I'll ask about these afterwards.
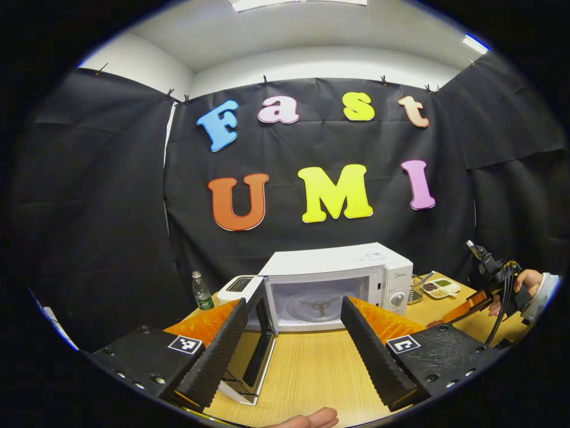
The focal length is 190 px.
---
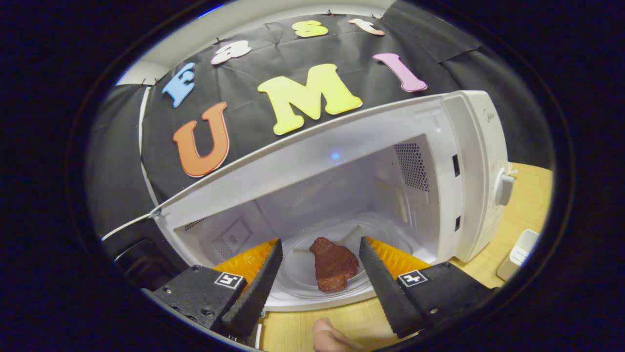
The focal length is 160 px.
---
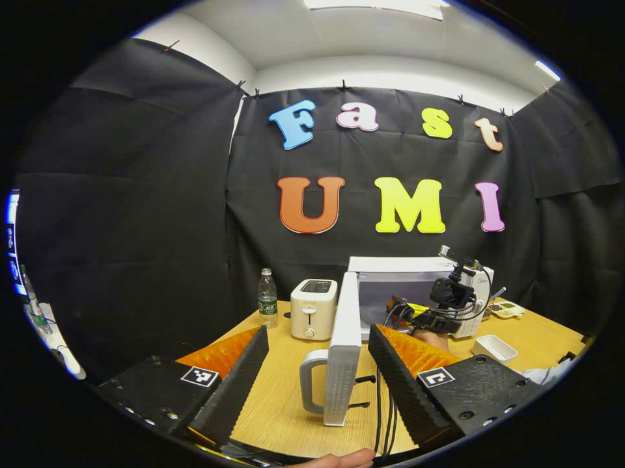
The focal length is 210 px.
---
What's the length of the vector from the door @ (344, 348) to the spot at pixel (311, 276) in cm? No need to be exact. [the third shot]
That's roughly 81 cm.
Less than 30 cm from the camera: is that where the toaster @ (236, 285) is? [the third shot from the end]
no
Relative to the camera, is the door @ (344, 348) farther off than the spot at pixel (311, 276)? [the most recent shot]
no
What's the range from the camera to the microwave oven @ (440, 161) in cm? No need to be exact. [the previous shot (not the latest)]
Approximately 11 cm.
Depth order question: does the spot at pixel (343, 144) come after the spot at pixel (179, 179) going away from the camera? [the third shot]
yes
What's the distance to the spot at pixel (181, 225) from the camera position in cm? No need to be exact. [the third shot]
About 74 cm from the camera.
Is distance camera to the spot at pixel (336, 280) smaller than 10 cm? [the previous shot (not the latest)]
no
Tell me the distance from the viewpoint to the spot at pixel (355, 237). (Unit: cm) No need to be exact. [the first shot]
88 cm.
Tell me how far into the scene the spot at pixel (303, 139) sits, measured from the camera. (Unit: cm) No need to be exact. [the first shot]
The camera is 93 cm from the spot at pixel (303, 139).
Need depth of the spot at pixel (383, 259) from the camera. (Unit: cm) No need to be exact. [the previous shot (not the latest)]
10 cm, roughly.
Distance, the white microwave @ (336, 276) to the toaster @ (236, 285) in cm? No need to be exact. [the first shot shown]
I'd say 34 cm.
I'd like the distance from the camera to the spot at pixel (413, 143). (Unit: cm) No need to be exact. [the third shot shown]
I'd estimate 91 cm.
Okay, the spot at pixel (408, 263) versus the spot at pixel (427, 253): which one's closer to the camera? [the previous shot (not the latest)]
It's the spot at pixel (408, 263).
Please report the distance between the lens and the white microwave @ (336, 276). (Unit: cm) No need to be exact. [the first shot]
I'd estimate 43 cm.
